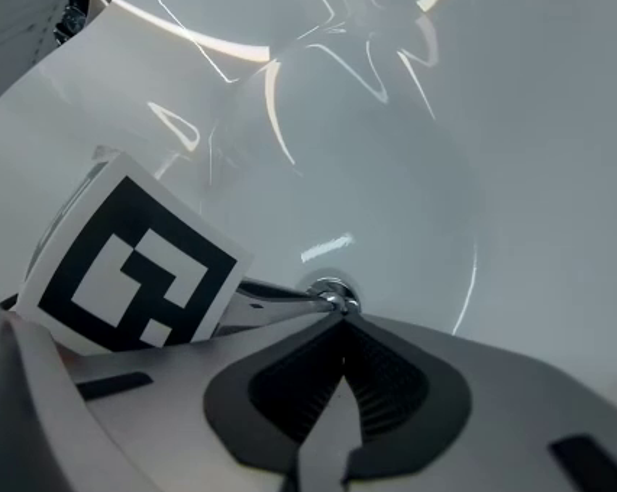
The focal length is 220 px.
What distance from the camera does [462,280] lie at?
0.461 ft

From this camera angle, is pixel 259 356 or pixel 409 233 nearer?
pixel 259 356

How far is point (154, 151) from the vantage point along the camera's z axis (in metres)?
0.37

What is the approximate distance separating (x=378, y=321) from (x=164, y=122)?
572 millimetres

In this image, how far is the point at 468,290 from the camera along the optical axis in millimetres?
137

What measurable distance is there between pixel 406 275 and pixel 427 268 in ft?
0.06

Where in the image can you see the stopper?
(333, 298)

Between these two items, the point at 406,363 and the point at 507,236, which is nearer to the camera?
the point at 406,363

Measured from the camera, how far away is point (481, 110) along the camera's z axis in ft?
0.44

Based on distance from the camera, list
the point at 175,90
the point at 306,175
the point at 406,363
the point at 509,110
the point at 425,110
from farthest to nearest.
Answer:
the point at 175,90, the point at 306,175, the point at 425,110, the point at 509,110, the point at 406,363

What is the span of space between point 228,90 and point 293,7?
11.57 inches

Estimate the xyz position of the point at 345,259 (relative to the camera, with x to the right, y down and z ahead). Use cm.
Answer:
(3.5, 1.4, 20.9)

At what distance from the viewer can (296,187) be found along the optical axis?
275 millimetres

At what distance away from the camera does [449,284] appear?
14.7 cm

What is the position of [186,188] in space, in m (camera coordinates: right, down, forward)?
(-0.227, -0.097, 0.374)

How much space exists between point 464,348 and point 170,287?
110 mm

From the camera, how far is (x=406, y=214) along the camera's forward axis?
0.18 meters

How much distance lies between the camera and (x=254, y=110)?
42.4cm
